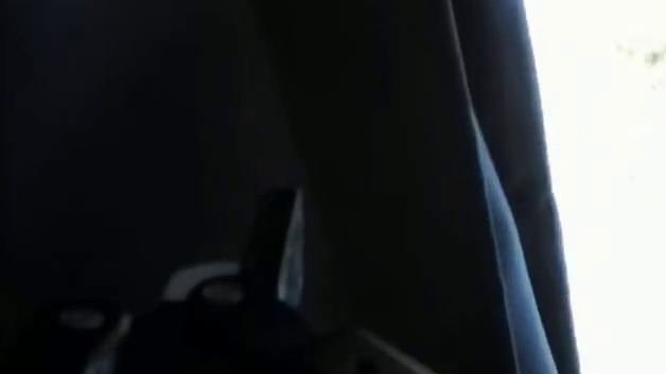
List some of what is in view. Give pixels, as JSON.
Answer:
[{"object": "dark curtain", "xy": [346, 37]}]

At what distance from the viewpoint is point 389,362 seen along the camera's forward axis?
9.4 centimetres

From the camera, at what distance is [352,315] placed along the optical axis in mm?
252

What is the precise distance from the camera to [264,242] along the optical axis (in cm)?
13.5

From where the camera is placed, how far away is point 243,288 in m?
0.119
